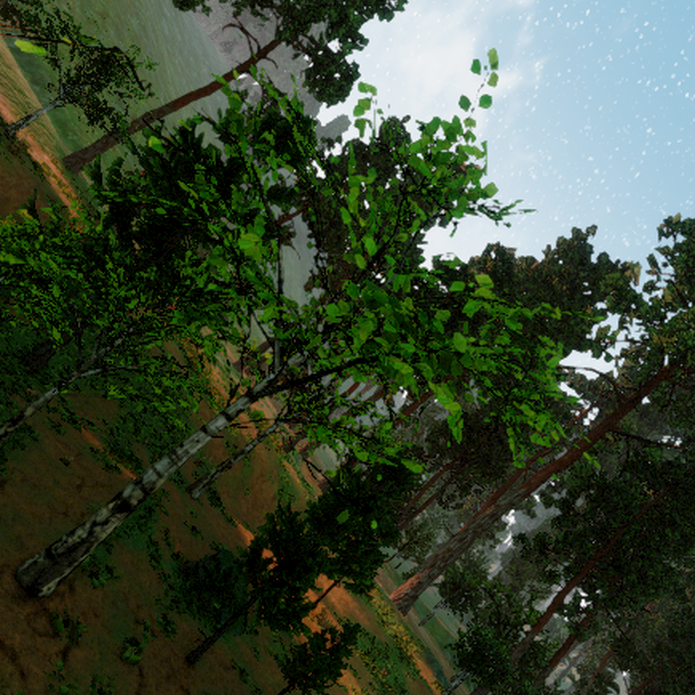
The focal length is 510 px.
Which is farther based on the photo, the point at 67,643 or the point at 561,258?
the point at 561,258

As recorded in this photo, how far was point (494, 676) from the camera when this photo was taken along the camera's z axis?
27.7 metres

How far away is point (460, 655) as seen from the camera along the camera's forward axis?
29.4m

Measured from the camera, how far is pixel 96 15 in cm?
5909

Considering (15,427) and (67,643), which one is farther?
(15,427)

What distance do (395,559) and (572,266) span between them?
4674 centimetres

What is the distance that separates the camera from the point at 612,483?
34.7 metres

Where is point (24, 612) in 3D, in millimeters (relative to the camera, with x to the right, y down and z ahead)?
(-6268, 5251, 10196)

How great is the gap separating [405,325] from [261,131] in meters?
16.4

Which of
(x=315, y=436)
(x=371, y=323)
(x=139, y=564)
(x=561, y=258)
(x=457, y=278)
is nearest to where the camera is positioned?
(x=371, y=323)

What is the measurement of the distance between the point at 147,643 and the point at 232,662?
450 cm

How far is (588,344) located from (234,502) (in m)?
32.0

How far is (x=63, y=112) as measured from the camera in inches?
1653

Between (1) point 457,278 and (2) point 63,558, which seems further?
(1) point 457,278

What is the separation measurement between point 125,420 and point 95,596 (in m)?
11.0

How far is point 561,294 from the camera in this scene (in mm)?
47649

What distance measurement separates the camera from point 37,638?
9974 mm

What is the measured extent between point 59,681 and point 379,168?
133 ft

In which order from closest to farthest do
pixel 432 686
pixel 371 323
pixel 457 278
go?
pixel 371 323
pixel 432 686
pixel 457 278

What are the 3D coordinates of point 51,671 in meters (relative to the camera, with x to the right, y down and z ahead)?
(-5.57, 6.20, 9.69)

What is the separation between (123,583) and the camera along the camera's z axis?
13.8 metres

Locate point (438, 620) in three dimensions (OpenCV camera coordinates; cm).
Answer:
(1040, 3111, 5405)

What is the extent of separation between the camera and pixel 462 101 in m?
7.85
